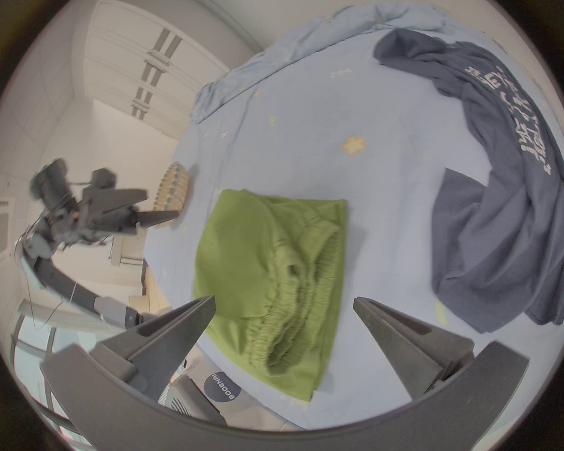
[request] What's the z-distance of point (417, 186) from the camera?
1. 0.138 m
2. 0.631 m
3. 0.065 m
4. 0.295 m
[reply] 1. 0.138 m
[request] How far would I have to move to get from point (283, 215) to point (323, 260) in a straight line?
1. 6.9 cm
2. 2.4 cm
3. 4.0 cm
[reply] 1. 6.9 cm
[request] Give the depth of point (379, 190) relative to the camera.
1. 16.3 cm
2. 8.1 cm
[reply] 1. 16.3 cm
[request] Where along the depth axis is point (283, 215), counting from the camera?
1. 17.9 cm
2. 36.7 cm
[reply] 1. 17.9 cm
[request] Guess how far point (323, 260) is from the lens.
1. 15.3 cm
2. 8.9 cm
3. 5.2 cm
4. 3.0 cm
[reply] 1. 15.3 cm
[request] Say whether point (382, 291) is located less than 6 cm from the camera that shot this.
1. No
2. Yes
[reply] 1. No
